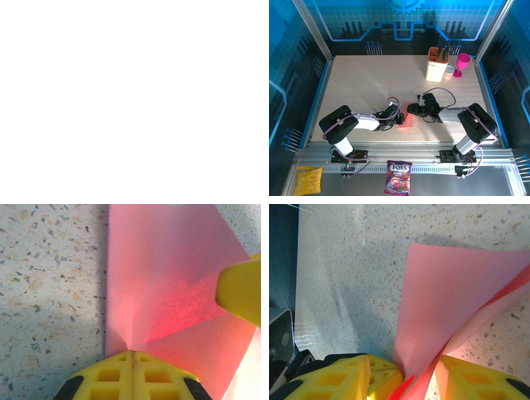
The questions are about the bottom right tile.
| left or right from the jaws to the paper near [448, 293] | Right. |
| approach-axis distance from the gripper tips to the paper near [448, 293] | 3.5 centimeters. |
